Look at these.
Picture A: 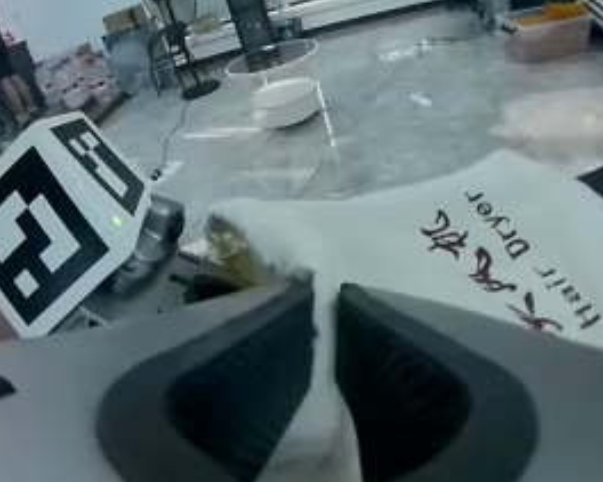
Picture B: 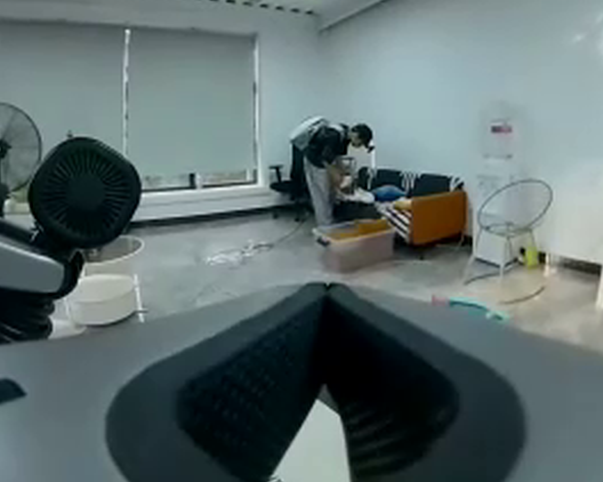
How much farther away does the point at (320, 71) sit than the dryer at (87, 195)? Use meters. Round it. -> 4.4 meters
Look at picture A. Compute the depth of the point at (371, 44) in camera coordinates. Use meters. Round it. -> 2.8 meters
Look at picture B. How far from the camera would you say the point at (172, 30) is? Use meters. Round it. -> 3.7 meters
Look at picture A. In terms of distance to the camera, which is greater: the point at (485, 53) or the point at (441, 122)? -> the point at (485, 53)
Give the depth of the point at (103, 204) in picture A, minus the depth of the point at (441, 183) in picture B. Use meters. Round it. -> -3.0 meters
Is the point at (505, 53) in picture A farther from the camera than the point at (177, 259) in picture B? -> no
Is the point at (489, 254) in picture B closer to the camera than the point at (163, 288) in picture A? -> no
